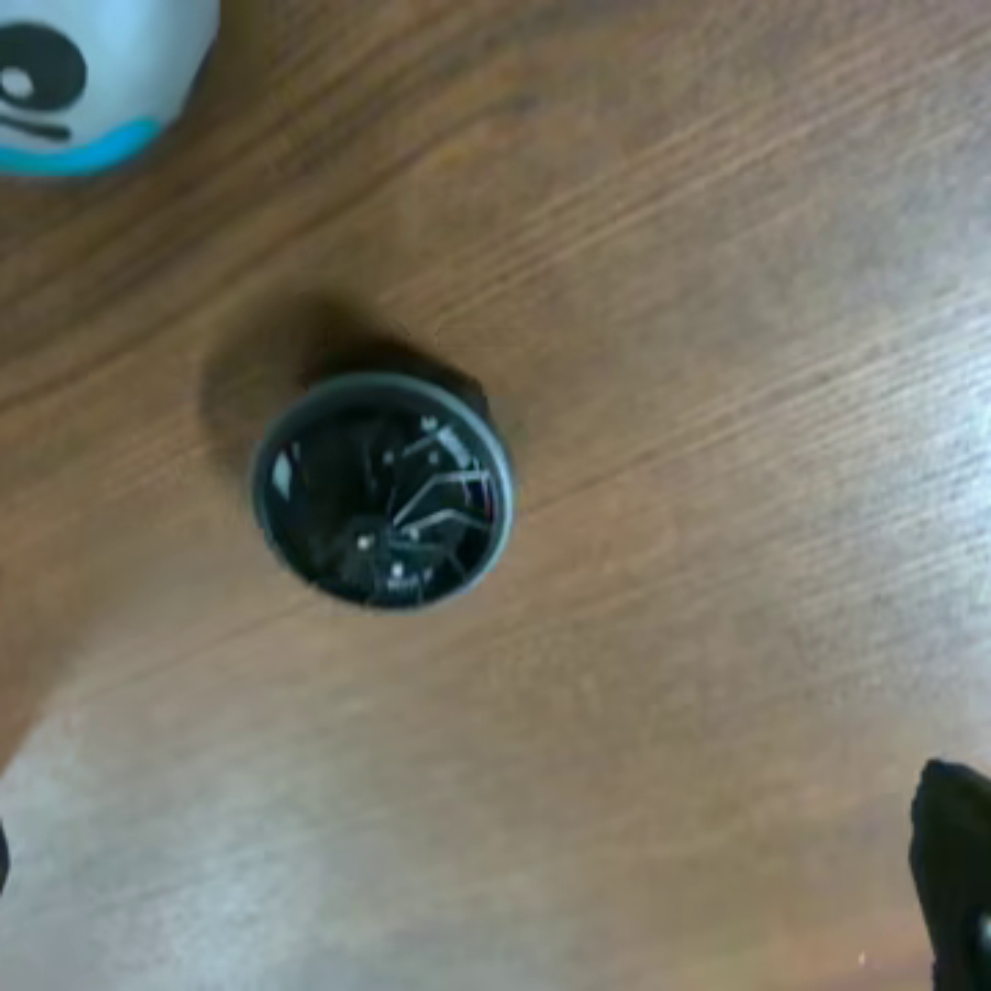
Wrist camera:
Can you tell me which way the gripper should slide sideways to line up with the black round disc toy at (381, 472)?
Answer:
left
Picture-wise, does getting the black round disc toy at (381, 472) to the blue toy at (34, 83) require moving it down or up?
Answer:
up
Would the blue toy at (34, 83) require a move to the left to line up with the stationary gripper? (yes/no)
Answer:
no
